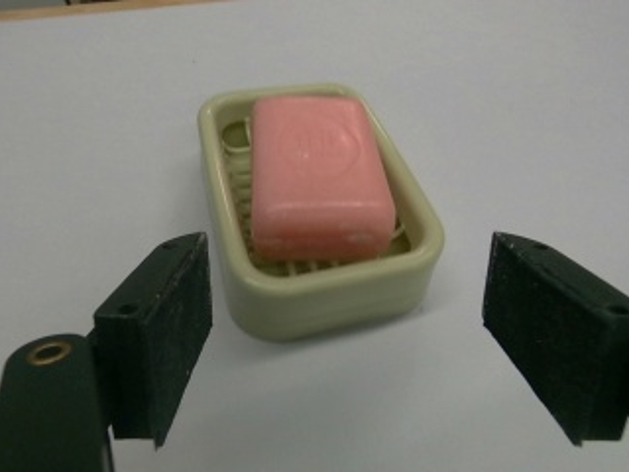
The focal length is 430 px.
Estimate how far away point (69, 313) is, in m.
0.169
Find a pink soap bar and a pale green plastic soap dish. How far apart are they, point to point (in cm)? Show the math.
Pink soap bar: pixel (319, 172), depth ≈ 16.1 cm
Pale green plastic soap dish: pixel (319, 286), depth ≈ 14.7 cm
Offset across the image ≈ 4.1 cm
Depth offset = 16.1 − 14.7 = 1.4 cm
Straight-line distance = √(offset across the image² + depth offset²) = √(4.1² + 1.4²) = 4.3 cm
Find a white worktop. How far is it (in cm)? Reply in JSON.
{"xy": [34, 148], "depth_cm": 22.9}
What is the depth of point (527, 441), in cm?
14.8
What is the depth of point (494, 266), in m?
0.098
